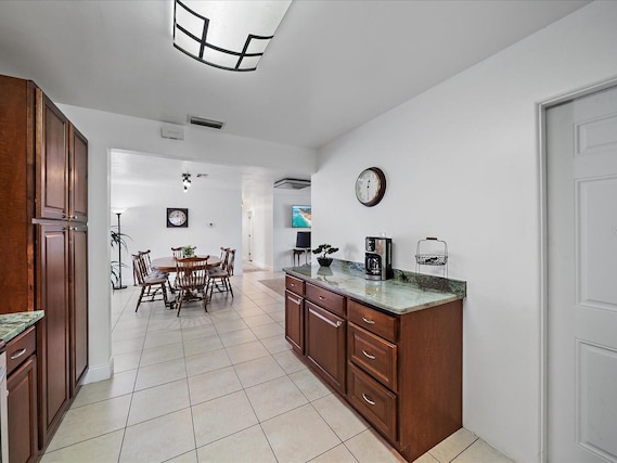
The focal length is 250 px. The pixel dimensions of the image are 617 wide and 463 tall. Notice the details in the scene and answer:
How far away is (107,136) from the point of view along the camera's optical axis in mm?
2339

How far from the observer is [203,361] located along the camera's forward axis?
2.62 metres

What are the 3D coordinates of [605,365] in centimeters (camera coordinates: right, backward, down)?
(147, -127, 67)

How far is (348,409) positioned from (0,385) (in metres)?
1.95

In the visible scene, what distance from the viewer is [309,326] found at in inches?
94.1

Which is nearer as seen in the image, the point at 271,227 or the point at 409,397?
the point at 409,397

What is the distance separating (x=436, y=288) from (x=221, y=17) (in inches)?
83.1

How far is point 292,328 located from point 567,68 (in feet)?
9.09

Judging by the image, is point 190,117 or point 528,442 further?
point 190,117

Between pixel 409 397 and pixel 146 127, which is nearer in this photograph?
pixel 409 397

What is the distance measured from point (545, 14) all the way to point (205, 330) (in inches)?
164

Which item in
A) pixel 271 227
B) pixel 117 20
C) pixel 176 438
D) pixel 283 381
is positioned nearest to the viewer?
pixel 117 20

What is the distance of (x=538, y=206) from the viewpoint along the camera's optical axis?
4.66 ft

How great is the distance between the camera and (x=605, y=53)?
121cm

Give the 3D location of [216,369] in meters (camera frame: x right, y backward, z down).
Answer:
(-0.90, -2.48, 1.34)

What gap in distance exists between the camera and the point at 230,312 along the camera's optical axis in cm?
416

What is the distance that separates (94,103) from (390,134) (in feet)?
8.57

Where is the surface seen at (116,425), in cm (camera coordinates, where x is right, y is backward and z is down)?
(-133, -176, 135)

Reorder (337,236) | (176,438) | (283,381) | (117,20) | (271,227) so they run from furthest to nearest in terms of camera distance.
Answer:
(271,227), (337,236), (283,381), (176,438), (117,20)

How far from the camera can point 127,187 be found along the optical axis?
6.32m

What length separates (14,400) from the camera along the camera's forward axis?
3.96 ft

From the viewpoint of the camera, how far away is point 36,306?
141 cm

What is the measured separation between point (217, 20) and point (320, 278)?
6.27 ft
